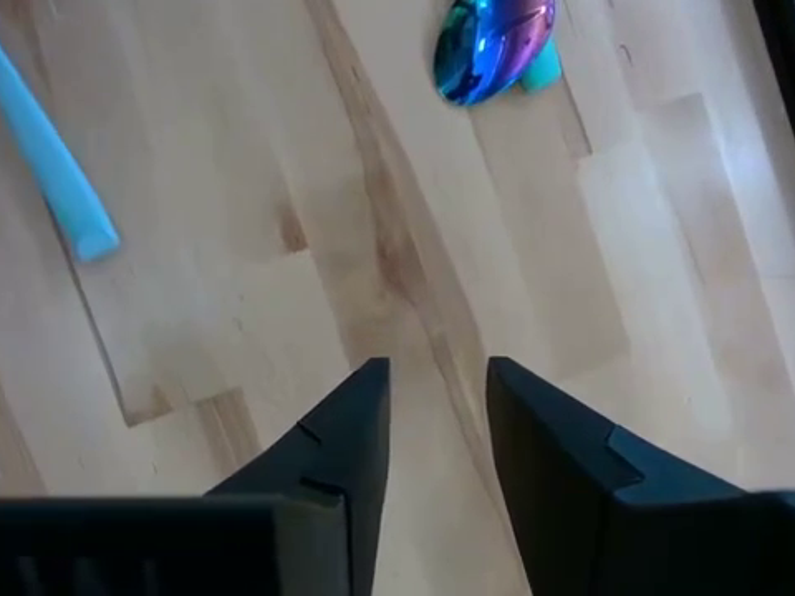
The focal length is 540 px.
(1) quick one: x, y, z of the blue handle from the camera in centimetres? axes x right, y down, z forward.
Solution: (-13.4, -5.4, 19.7)
